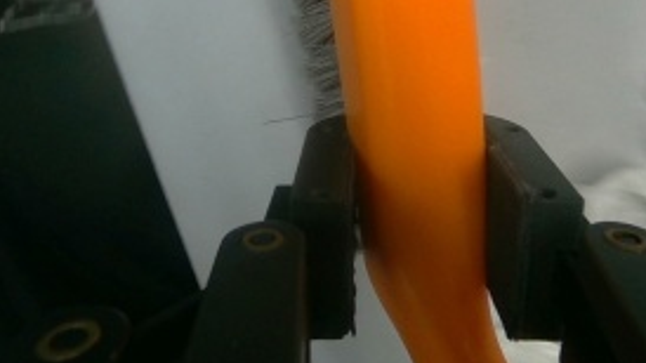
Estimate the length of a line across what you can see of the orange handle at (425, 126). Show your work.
Physical size: about 2.3 cm
Endpoints: (352, 136), (481, 120)
Apparent size = sqrt((481 - 352)^2 + (136 - 120)^2) = 130 px
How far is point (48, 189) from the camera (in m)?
0.193
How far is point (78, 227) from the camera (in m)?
0.192
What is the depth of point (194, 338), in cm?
5.3
